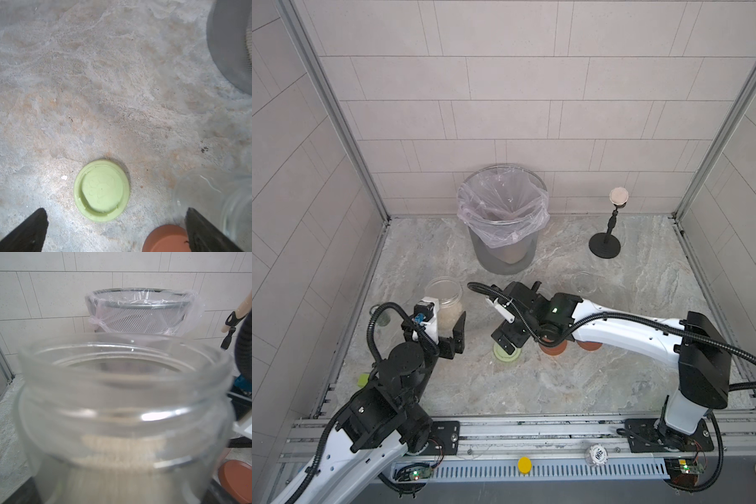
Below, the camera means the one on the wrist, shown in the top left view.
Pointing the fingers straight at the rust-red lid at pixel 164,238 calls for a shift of 3 inches right and 5 inches down.
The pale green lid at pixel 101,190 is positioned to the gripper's left.
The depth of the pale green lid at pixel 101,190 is 8 inches.
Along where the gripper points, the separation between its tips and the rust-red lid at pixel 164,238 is 2 inches.
